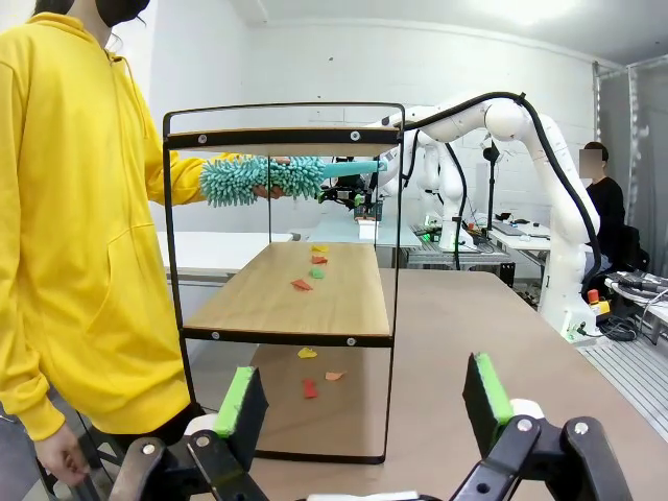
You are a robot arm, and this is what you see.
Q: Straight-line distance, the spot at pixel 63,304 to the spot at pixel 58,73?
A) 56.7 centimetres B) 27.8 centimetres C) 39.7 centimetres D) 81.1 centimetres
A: B) 27.8 centimetres
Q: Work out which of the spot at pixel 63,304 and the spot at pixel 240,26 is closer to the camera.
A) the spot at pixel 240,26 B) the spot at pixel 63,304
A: B) the spot at pixel 63,304
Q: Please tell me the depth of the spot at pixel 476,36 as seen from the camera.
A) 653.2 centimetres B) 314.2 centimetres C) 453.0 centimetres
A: B) 314.2 centimetres
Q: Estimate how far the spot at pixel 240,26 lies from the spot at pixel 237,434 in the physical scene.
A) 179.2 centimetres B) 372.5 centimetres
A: B) 372.5 centimetres
